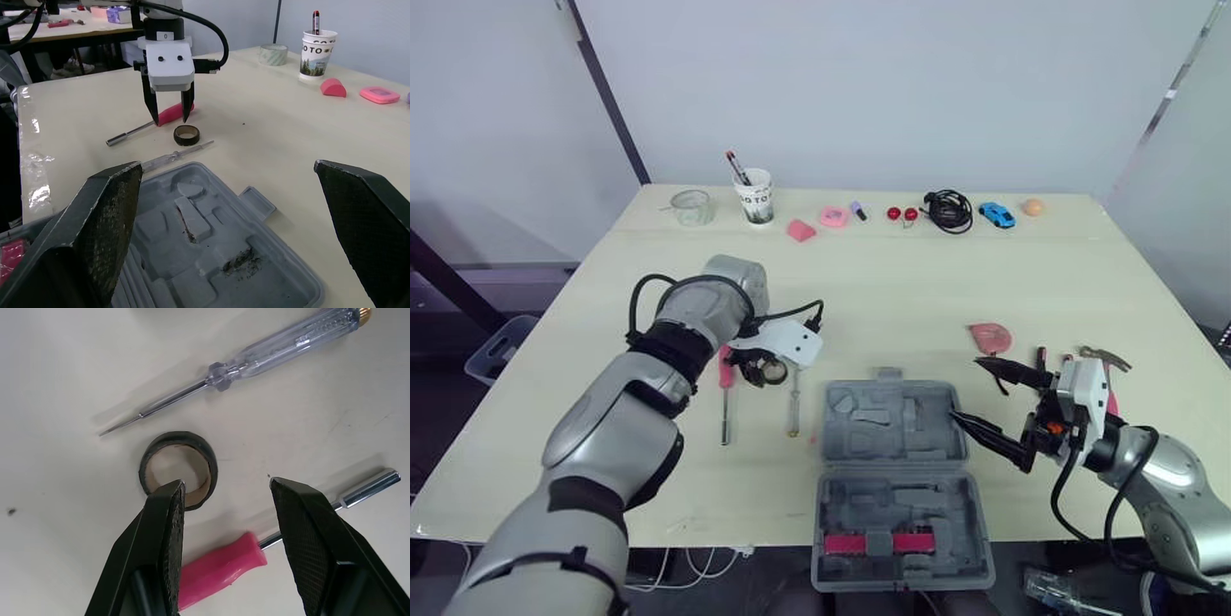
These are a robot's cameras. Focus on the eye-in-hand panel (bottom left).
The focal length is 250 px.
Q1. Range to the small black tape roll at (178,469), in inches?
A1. ~5.3 in

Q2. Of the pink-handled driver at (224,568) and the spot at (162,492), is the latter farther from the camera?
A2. No

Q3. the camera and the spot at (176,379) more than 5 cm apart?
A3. Yes

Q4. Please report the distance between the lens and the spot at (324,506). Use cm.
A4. ~7.2 cm

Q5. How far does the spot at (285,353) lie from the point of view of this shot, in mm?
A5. ~105 mm

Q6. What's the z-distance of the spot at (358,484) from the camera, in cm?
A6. ~14.0 cm

